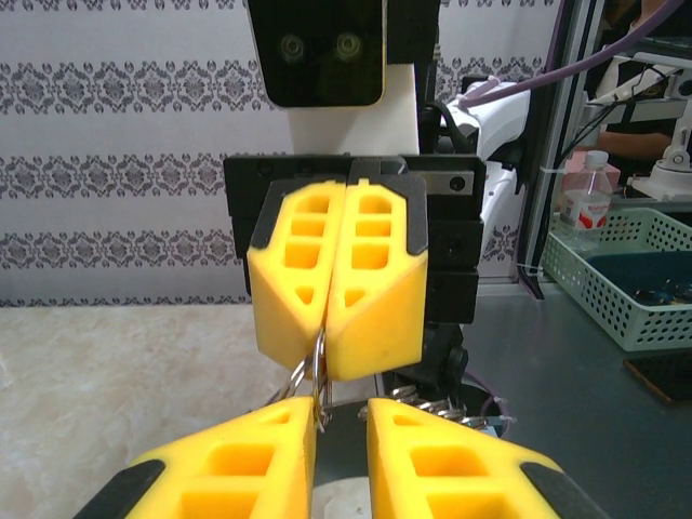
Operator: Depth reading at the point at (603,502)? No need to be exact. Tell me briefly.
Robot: Roughly 0.40 m from the viewpoint.
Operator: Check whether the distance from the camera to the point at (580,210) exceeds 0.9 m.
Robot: No.
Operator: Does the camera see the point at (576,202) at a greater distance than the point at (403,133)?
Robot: Yes.
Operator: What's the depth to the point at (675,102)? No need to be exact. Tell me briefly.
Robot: Approximately 0.68 m.
